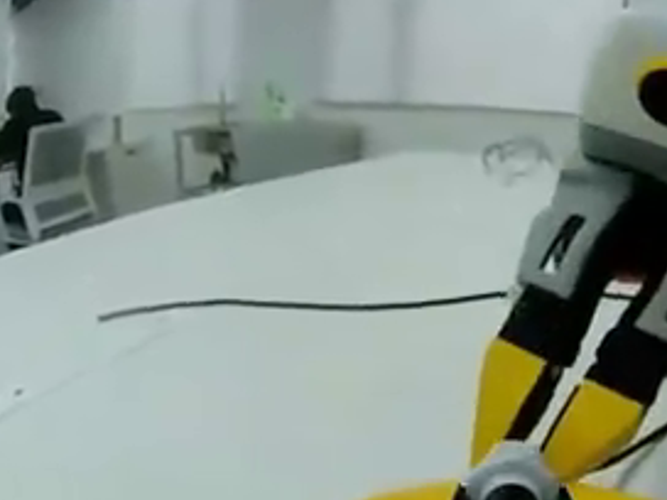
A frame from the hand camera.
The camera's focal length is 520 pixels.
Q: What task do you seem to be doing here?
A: I seem to be handling a thin black cable on a white table.
Q: Quick one: depth of the point at pixel <511, 496>? Reply in plain English.
A: It's roughly 10 centimeters from the lens.
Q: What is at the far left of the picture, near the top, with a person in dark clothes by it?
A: A pale chair
Q: Camera distance of the surface at <288, 55>? Reply in plain English.
A: Looks like 328 centimeters.
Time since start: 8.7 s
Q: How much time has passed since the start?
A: 8.7 seconds have passed since the start.
Q: distance from camera to the surface at <246, 18>? Reply in plain English.
A: The camera is 344 centimeters from the surface at <246, 18>.
Q: how far away is the surface at <248, 155> from the camera in this shot
Reply in plain English.
A: About 170 centimeters.
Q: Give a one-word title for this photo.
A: Robotics
